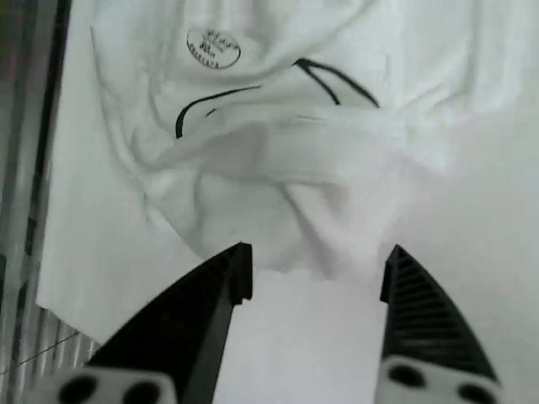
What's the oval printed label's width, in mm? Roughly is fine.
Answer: 18
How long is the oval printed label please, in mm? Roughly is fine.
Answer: 28
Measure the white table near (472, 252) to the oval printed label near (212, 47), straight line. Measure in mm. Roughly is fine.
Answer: 153
